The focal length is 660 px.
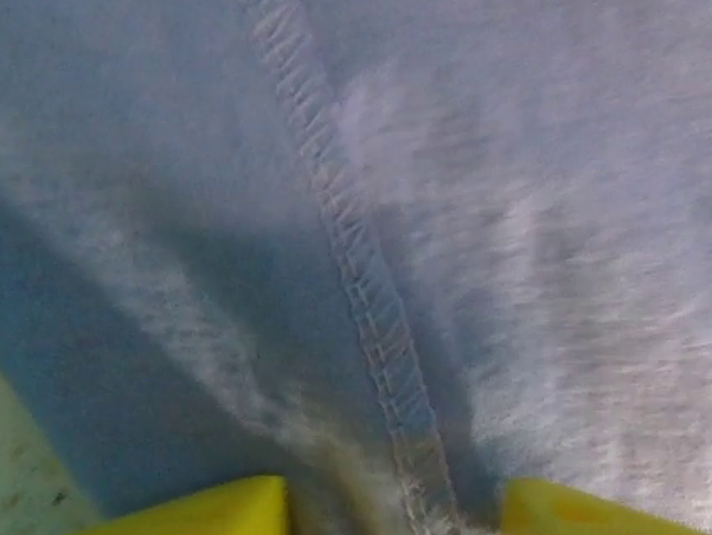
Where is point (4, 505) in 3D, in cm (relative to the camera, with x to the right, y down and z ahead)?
(-4.5, 3.0, 8.5)

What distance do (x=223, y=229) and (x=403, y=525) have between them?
0.05 metres

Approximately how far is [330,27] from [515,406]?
6.0 cm

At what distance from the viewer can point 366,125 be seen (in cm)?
8.9

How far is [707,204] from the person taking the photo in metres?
0.10

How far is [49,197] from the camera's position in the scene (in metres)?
0.08

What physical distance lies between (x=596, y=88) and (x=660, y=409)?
5.2 centimetres

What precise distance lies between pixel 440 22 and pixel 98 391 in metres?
0.07

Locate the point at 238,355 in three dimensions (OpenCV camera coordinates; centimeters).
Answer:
(-1.6, 1.2, 8.9)

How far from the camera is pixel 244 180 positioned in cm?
8.7

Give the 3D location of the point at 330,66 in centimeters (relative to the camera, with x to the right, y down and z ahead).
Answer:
(-0.3, -2.7, 8.8)

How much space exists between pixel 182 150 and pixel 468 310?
0.147ft

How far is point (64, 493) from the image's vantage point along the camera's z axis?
86 millimetres

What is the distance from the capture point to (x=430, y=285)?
0.09 meters

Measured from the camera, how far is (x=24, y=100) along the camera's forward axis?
81mm

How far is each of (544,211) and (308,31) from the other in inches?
1.64

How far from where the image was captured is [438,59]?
0.297 feet

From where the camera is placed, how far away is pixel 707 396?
10.5cm
